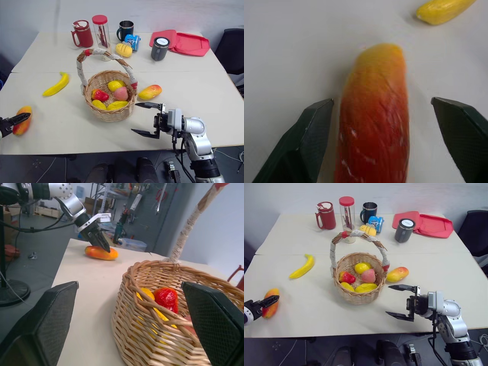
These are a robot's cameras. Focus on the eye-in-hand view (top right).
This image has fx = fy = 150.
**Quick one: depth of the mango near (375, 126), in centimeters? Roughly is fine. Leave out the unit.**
7

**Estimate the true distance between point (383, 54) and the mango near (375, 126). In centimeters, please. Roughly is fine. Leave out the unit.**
5

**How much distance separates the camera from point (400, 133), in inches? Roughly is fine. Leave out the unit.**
3

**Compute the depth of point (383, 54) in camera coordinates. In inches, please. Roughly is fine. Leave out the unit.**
4

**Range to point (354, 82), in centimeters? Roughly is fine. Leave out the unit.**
9

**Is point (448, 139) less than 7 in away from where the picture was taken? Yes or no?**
yes

